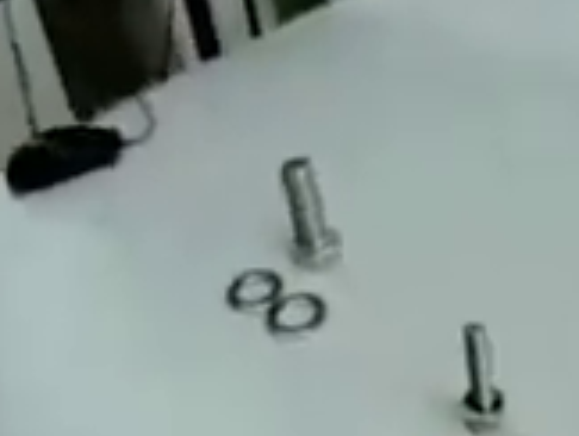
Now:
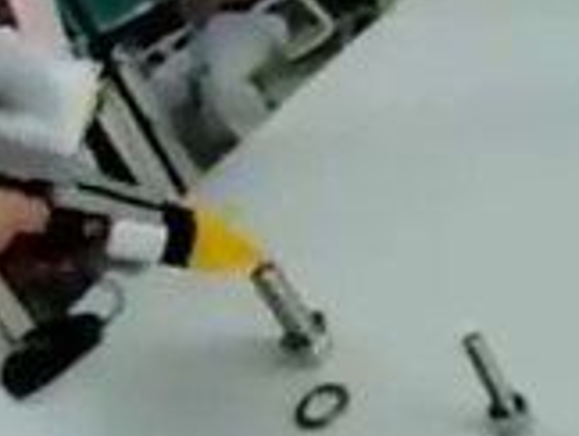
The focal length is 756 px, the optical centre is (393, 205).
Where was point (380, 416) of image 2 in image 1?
[352, 348]
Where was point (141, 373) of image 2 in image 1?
[142, 213]
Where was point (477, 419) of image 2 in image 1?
[449, 401]
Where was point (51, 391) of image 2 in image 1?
[51, 197]
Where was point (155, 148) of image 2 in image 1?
out of view
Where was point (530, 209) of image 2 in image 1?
out of view
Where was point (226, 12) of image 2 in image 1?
out of view
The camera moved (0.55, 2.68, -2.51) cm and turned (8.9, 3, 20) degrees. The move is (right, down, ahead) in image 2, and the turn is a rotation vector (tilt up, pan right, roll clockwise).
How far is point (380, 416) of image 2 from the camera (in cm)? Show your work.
In image 1: (352, 348)
Lens distortion: too large to triangulate
Depth ≈ 39.9 cm
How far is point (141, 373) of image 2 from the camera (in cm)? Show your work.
In image 1: (142, 213)
Lens distortion: too large to triangulate
Depth ≈ 54.9 cm
